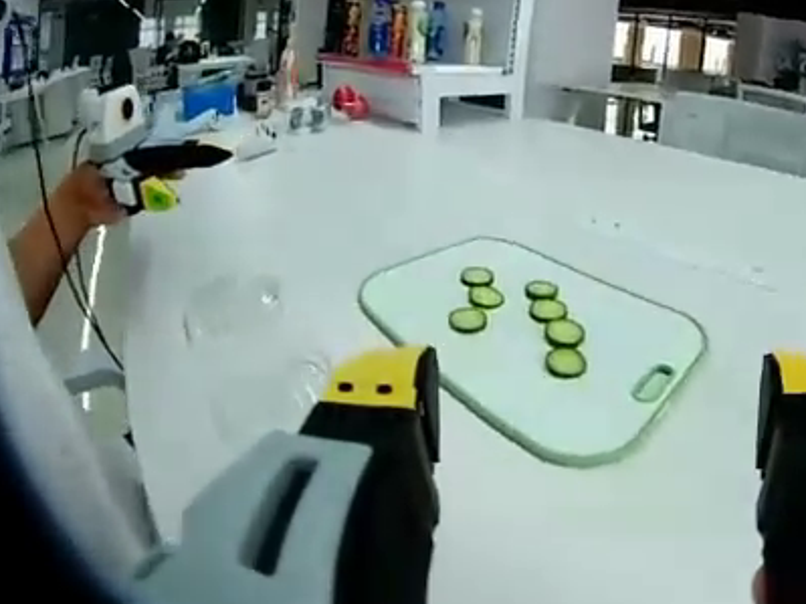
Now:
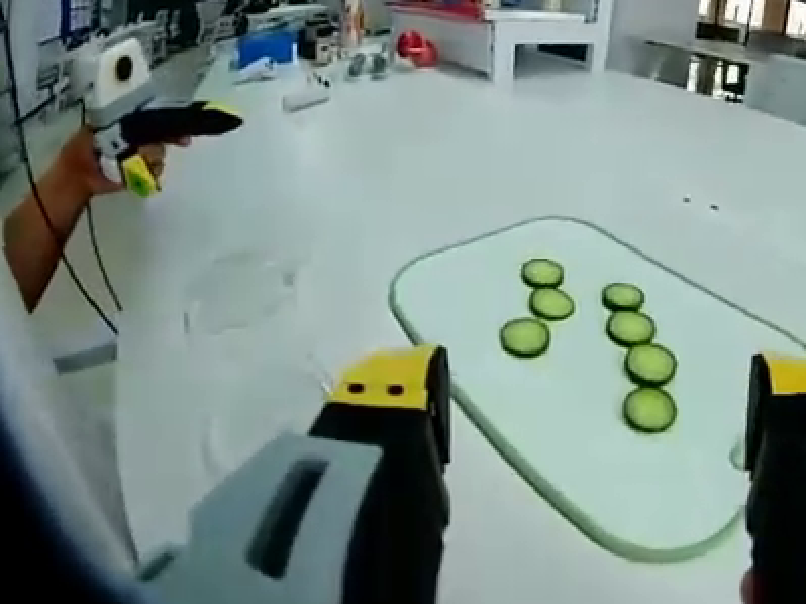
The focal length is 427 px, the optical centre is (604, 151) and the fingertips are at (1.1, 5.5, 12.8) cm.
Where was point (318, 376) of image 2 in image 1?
[309, 361]
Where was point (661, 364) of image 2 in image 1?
[573, 332]
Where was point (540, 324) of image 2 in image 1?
[478, 311]
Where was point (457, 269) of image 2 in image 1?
[411, 277]
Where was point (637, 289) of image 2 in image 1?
[552, 285]
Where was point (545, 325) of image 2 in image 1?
[482, 311]
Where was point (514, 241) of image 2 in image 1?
[453, 256]
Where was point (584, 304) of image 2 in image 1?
[511, 296]
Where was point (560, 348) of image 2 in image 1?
[495, 325]
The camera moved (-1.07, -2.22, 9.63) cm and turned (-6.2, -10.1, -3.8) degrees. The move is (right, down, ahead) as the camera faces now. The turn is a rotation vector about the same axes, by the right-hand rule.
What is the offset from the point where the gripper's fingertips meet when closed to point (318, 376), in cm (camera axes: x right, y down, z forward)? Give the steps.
In image 1: (309, 361)
Lens distortion: too large to triangulate
Estimated depth ~ 18.9 cm
Right of the camera ~ -17.4 cm
Down from the camera ~ 13.8 cm
Offset = (right, down, depth) - fingertips = (-17.4, 13.8, 18.9) - (1.1, 5.5, 12.8) = (-18.5, 8.3, 6.1) cm
Would the fingertips close on that exact spot? no
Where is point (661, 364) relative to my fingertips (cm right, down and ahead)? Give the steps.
In image 1: (573, 332)
Lens distortion: too large to triangulate
Estimated depth ~ 24.0 cm
Right of the camera ~ 3.6 cm
Down from the camera ~ 13.3 cm
Offset = (right, down, depth) - fingertips = (3.6, 13.3, 24.0) - (1.1, 5.5, 12.8) = (2.5, 7.8, 11.2) cm
Would the fingertips close on that exact spot? no
